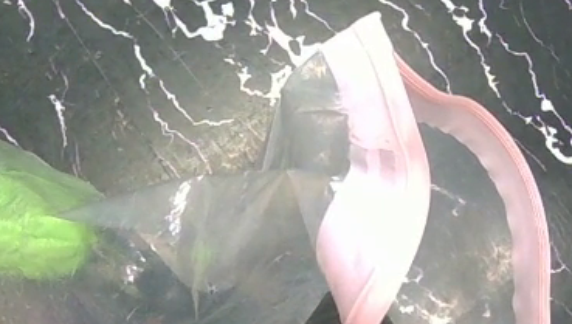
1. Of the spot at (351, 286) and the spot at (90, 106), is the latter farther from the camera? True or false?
True.
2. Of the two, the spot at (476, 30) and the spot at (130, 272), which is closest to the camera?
The spot at (130, 272).
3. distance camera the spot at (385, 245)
Approx. 11.6 centimetres.
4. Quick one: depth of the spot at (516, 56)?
Approx. 39.6 centimetres.
